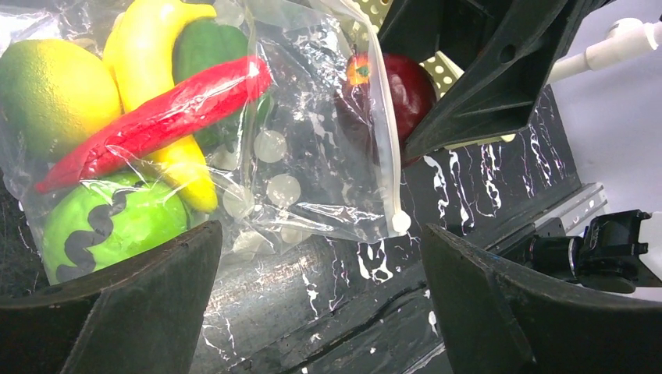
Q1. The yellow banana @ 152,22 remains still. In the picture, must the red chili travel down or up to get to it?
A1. Up

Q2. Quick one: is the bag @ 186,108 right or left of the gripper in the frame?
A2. Left

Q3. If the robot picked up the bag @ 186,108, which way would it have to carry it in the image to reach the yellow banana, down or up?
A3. Up

